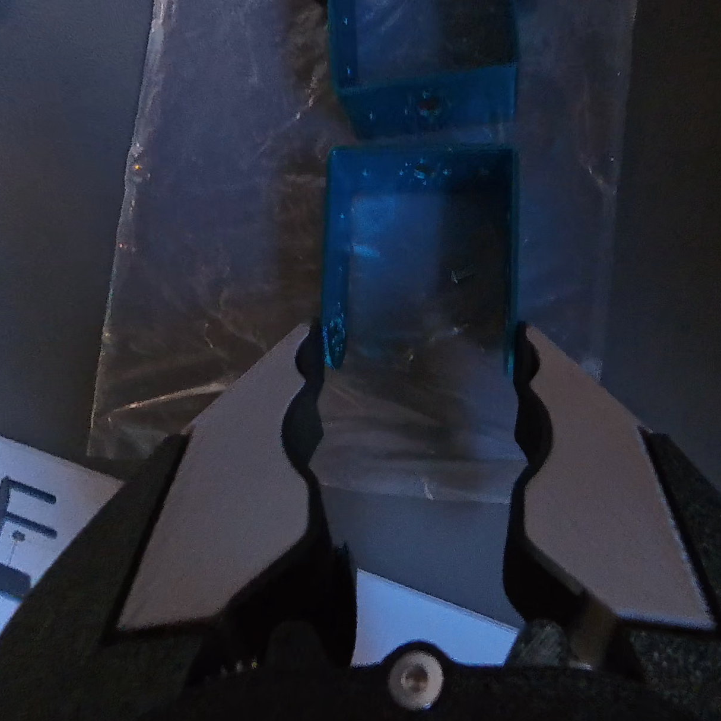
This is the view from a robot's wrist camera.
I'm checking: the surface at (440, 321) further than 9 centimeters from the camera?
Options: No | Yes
Yes
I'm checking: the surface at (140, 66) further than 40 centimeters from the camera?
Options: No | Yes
No
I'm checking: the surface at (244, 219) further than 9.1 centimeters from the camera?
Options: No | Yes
Yes
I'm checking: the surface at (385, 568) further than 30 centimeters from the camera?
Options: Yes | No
No
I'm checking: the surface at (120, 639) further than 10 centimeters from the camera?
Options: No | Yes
No
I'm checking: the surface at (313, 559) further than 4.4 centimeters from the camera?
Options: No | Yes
Yes
